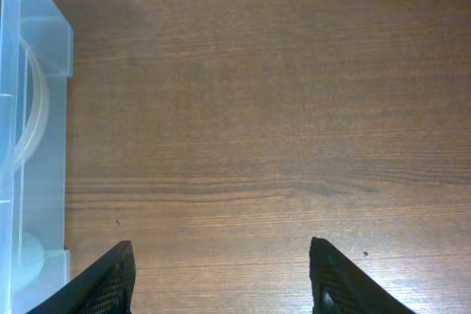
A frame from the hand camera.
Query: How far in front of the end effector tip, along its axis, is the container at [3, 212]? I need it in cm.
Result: 11.0 cm
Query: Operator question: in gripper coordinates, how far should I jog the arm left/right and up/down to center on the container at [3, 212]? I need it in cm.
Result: left 15.6 cm, down 6.7 cm
